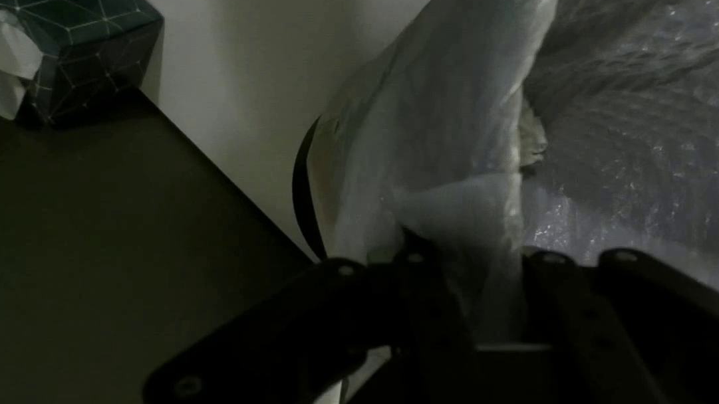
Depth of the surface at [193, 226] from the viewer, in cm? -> That's 56.9 centimeters.
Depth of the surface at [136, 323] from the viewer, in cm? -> That's 48.0 centimeters.
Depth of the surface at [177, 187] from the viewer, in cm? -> That's 58.1 centimeters.
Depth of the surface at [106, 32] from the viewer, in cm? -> That's 47.4 centimeters.
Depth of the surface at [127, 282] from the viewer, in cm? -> That's 49.4 centimeters.
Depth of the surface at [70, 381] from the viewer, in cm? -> That's 42.5 centimeters.
